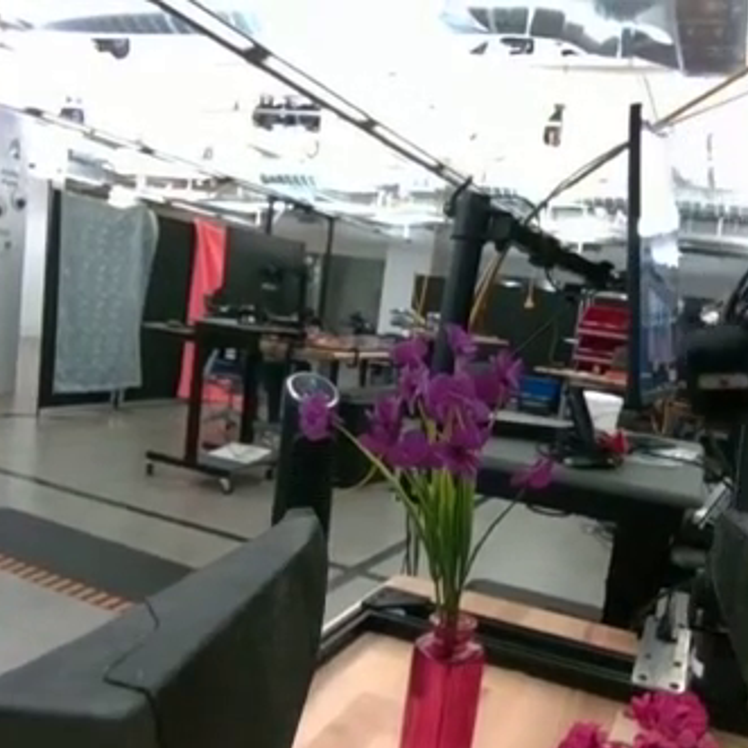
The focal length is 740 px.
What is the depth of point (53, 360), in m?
5.256
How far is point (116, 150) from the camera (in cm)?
548.6
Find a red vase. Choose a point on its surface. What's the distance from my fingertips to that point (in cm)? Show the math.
Where the fingertips would meet: pixel (526, 541), depth ≈ 11.0 cm
Red vase: pixel (448, 658), depth ≈ 51.9 cm
Forward = object depth - fingertip depth = 51.9 - 11.0 = 40.9 cm
Right of the fingertips ≈ -1.7 cm
Down from the fingertips ≈ 15.5 cm
Distance = sqrt(forward^2 + right^2 + down^2) = sqrt(40.9^2 + (-1.7)^2 + 15.5^2) = 43.8 cm
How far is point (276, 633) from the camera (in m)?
0.082
